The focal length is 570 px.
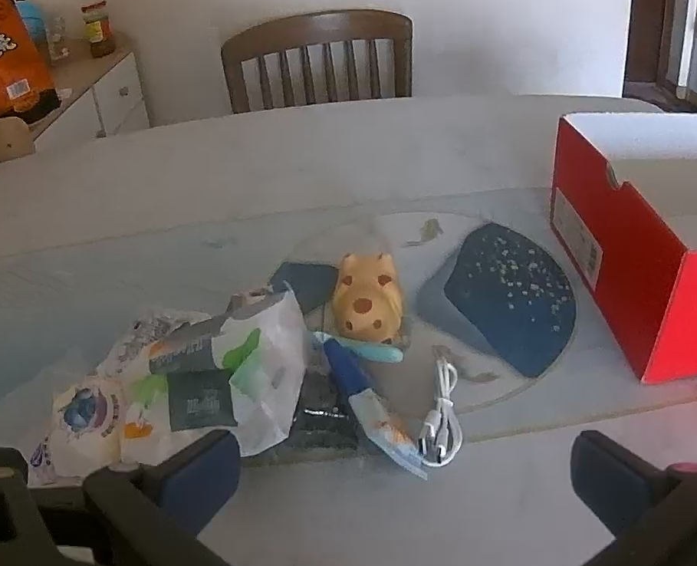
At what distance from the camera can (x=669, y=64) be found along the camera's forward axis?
2.80 metres

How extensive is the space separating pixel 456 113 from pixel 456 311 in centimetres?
40.6

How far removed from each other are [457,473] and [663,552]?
0.870ft

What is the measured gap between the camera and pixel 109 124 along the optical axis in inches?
45.58

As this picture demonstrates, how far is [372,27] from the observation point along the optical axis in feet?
4.15

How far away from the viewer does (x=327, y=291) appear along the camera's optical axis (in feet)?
1.51

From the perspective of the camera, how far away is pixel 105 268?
0.53 meters

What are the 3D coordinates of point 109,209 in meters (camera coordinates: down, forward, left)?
(-0.086, 0.624, 0.280)

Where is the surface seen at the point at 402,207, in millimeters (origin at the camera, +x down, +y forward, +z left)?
(-74, 556, -52)

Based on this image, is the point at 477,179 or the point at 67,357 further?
the point at 477,179

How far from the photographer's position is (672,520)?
6.6 centimetres

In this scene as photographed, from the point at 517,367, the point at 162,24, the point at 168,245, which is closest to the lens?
the point at 517,367

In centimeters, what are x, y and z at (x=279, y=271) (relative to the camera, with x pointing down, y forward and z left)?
(-1.0, 48.9, 5.9)

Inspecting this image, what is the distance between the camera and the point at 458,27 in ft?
4.39

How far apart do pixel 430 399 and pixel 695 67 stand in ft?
10.65

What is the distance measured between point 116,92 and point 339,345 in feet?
3.66

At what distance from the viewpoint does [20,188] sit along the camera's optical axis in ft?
2.38

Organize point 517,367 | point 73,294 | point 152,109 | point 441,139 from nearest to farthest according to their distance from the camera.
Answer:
point 517,367
point 73,294
point 441,139
point 152,109

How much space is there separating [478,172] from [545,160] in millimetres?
86

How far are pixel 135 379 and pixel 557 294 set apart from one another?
31.5 centimetres

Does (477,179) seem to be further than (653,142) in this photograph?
Yes

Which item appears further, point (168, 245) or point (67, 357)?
point (168, 245)

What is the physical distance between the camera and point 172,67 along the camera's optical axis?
1.37m
